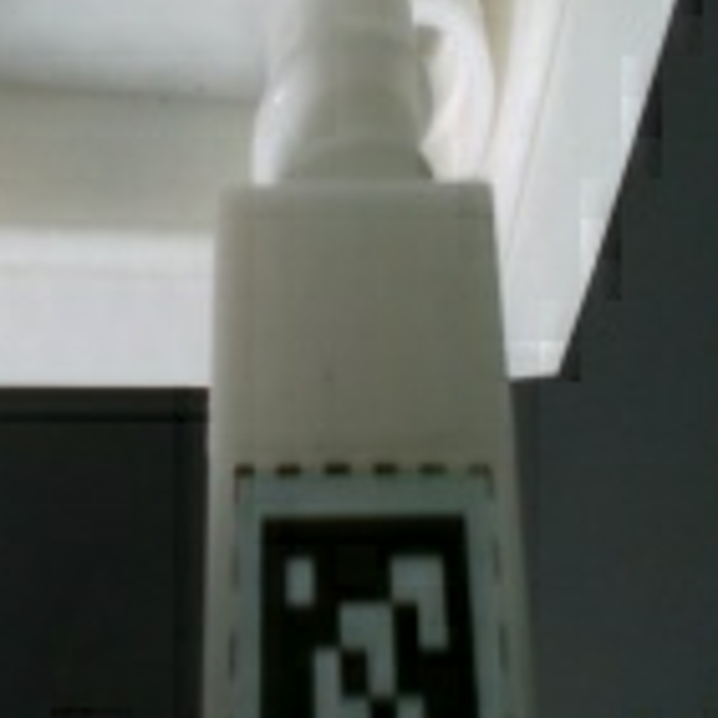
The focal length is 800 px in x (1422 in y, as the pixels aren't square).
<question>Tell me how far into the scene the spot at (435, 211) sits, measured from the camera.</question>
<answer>I'd say 7.9 centimeters.</answer>
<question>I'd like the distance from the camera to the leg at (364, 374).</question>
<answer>Depth: 7.5 centimeters.</answer>
